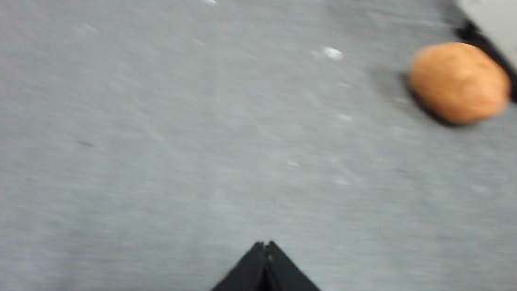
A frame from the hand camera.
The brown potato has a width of 8.7 centimeters.
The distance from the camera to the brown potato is 34.9 centimeters.
